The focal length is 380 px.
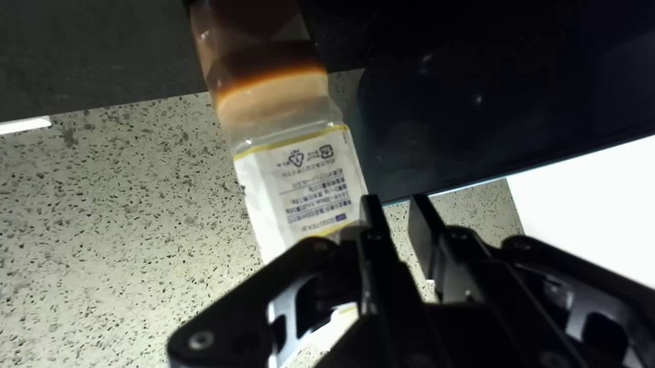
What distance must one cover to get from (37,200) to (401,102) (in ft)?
0.97

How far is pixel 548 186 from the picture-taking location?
46.4 centimetres

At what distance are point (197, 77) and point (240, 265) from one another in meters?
0.17

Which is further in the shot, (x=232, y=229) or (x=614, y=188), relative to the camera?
(x=614, y=188)

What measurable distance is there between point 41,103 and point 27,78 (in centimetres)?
3.6

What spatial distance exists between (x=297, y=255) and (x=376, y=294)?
3.2 centimetres

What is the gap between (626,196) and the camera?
392mm

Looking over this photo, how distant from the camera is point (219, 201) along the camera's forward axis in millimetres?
358

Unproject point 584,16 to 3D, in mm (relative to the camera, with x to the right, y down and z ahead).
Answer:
(134, -89, 198)

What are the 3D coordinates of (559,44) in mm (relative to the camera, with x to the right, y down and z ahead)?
(118, -73, 194)

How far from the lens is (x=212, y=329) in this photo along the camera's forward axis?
85 millimetres

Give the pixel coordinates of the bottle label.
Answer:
[307,186]

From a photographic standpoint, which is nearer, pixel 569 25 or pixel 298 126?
pixel 298 126

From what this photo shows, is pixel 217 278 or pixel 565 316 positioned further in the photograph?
pixel 217 278

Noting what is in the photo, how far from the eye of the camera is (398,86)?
248 millimetres

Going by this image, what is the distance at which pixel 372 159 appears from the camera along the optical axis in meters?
0.26

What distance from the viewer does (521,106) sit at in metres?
0.19

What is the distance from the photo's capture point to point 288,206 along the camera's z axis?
142 millimetres
